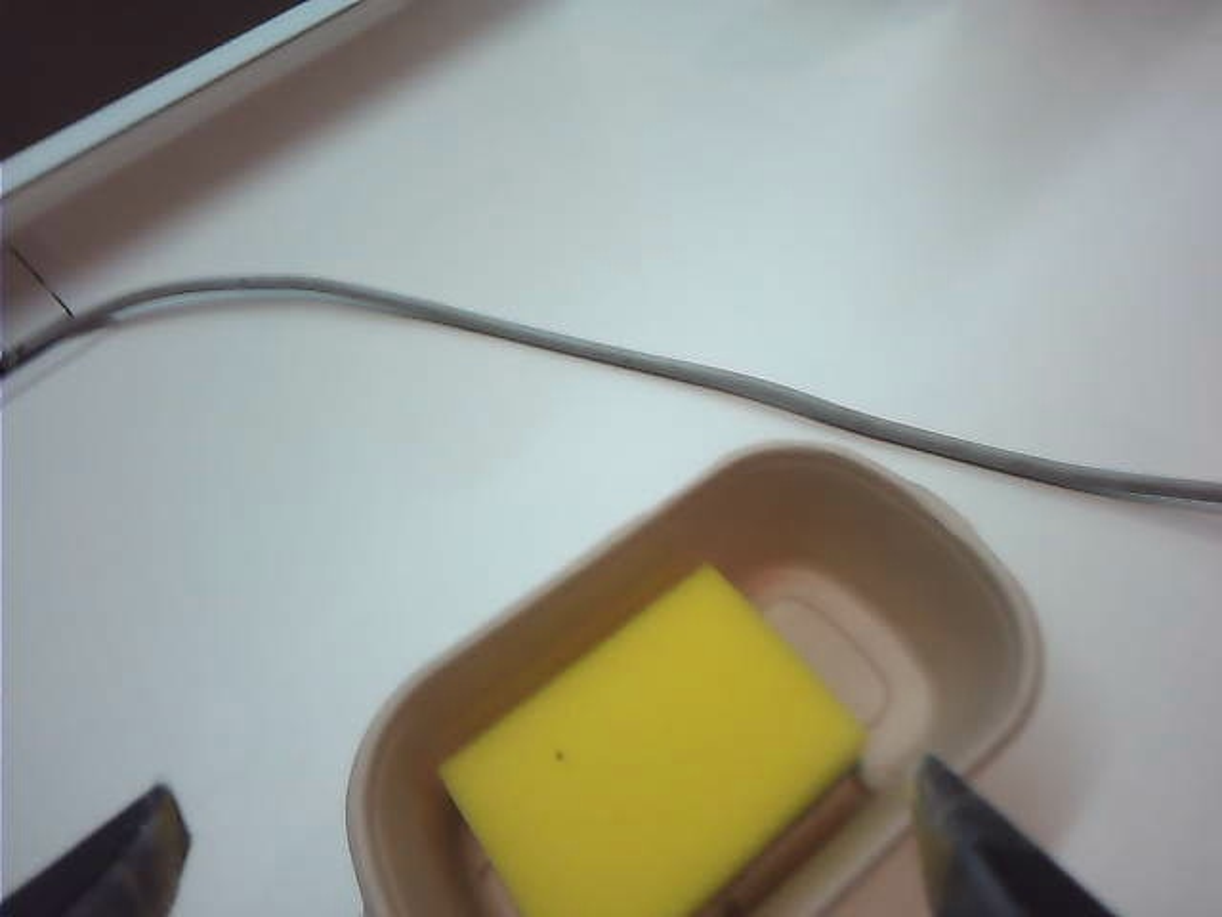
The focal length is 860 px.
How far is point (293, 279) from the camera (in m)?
0.426
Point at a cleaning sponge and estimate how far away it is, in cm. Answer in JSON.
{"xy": [650, 757], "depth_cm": 24.5}
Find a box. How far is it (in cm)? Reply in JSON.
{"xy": [1005, 633], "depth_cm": 26.2}
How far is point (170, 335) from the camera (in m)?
0.417
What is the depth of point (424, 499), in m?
0.348
